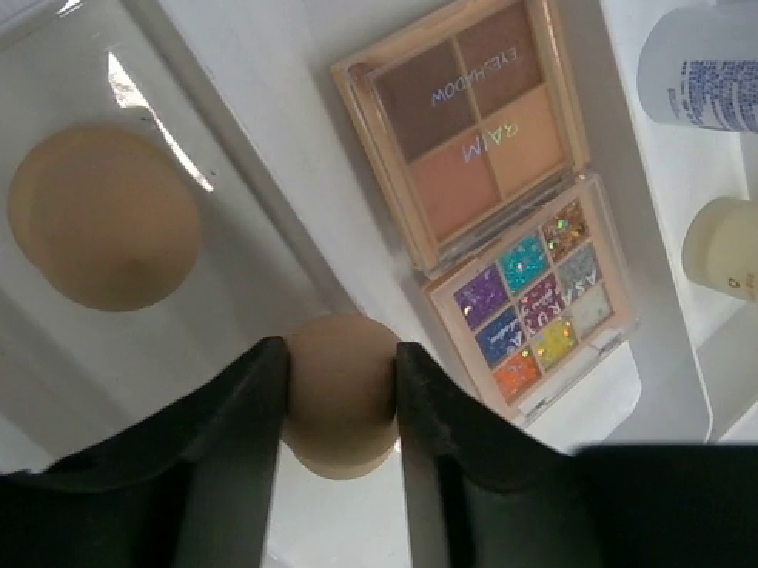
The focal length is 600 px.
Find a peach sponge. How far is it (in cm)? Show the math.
Pixel: (335, 394)
Edges: (340, 314), (340, 479)
Size in pixels = 479 - 314 = 165 px
Physical size ≈ 3.9 cm
Depth = focal length · physical size / size in pixels = 600 · 3.9 / 165 = 14.2 cm
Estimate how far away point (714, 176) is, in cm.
26.0
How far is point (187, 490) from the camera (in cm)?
7.1
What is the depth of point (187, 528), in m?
0.071
